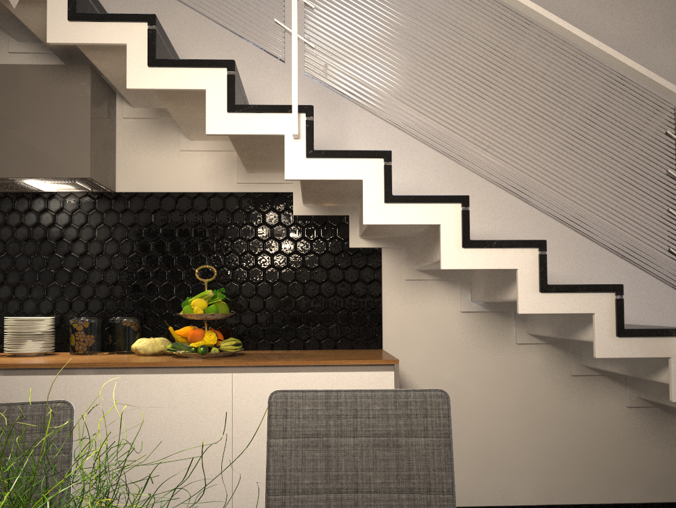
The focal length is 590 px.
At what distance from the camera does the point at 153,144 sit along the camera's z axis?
312cm

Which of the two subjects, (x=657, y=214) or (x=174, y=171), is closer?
(x=657, y=214)

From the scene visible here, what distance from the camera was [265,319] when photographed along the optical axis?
3048 millimetres

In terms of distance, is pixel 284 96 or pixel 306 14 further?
pixel 284 96

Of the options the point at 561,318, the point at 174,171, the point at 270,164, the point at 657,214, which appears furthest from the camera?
the point at 174,171

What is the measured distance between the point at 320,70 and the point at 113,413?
1.60 m

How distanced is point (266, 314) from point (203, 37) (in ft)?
4.93

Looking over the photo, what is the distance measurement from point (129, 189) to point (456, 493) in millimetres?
2335

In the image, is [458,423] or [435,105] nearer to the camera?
[435,105]

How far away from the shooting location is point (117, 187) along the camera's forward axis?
3.10 metres

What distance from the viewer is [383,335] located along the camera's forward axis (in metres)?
3.08

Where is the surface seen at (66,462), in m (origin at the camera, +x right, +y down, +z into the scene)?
(-0.57, 0.43, 1.20)

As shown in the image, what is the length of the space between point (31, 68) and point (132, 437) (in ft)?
5.73

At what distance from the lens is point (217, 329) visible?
303 cm

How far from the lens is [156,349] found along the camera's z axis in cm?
272

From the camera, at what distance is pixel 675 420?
10.2ft

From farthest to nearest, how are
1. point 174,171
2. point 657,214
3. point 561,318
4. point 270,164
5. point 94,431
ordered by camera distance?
point 174,171
point 270,164
point 561,318
point 94,431
point 657,214

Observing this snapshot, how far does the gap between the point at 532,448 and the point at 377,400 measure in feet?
6.73

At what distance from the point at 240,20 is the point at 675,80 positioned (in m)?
2.44

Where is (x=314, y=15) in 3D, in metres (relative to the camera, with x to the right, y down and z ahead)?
(-0.09, -0.88, 2.23)

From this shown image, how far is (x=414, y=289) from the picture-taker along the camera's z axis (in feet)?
10.2

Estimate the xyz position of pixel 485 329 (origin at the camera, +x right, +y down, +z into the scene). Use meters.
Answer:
(0.78, 0.40, 3.11)

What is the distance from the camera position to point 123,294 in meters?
3.03
